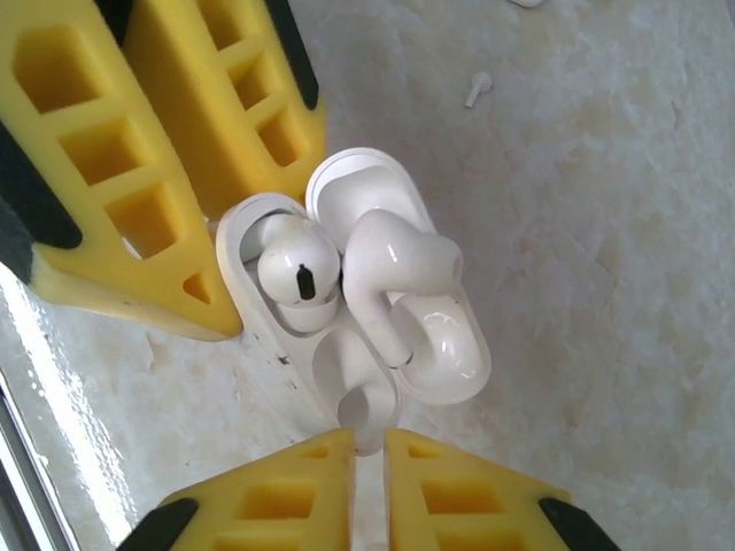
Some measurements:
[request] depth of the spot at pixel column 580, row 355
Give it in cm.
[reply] 38.6 centimetres, roughly.
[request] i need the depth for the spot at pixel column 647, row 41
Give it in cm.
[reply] Somewhere near 42.7 centimetres.
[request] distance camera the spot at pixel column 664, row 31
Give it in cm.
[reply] The depth is 43.4 centimetres.
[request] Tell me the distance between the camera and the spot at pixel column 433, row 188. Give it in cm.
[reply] Estimated at 35.9 centimetres.
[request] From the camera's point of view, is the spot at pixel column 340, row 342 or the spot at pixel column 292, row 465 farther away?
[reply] It would be the spot at pixel column 340, row 342.
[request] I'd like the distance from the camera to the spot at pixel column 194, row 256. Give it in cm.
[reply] 8.0 centimetres from the camera.
